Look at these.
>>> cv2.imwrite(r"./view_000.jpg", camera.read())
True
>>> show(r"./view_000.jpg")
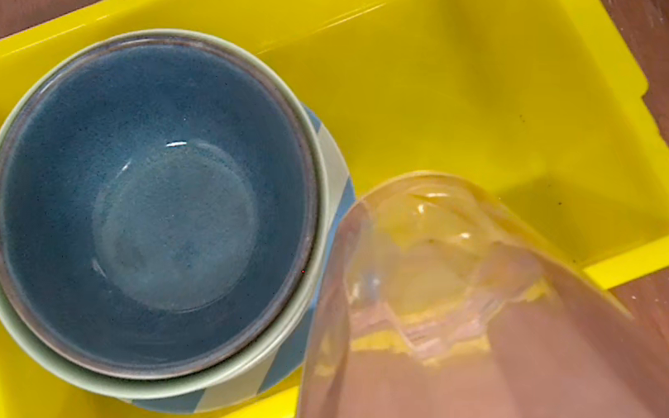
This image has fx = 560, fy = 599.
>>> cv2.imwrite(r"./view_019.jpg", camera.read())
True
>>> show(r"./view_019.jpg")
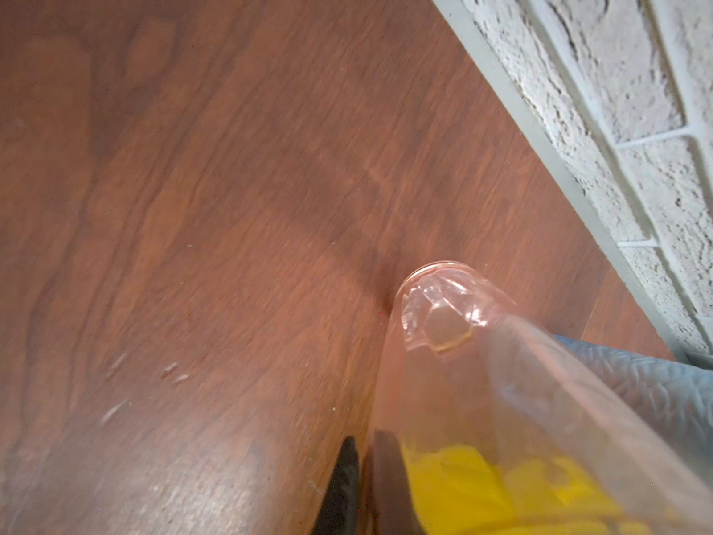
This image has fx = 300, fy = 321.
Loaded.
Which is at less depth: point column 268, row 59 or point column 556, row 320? point column 268, row 59
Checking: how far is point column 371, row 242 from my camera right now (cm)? 17.8 cm
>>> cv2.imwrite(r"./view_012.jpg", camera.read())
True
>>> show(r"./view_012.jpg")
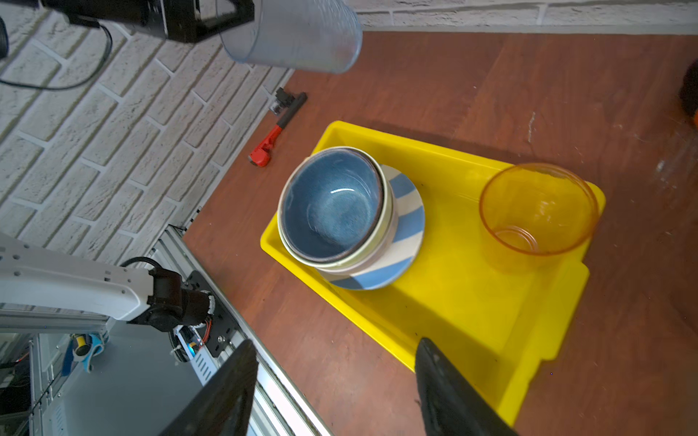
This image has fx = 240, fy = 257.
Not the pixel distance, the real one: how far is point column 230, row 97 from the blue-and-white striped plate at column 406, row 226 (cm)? 63.5 cm
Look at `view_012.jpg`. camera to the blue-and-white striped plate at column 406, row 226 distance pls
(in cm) 36.6 cm
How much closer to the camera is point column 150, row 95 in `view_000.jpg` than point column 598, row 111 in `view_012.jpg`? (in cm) 8.9 cm
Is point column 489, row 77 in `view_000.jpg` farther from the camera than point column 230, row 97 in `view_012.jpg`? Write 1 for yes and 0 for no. 0
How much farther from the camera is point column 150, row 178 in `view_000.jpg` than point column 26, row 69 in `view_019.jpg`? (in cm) 17.0 cm
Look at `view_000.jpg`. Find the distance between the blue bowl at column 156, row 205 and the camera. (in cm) 28.0 cm
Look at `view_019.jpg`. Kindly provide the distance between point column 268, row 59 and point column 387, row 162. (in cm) 7.6 cm
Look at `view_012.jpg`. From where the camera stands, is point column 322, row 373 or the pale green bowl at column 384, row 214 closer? the pale green bowl at column 384, row 214
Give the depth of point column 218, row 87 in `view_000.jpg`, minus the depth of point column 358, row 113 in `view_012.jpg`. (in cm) -30.6 cm
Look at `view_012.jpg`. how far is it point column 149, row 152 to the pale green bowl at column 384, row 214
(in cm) 64.2 cm
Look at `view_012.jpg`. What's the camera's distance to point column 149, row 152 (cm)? 62.1 cm
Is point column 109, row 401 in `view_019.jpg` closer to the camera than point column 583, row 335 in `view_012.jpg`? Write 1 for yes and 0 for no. 1
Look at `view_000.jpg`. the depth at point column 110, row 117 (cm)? 26.3 cm
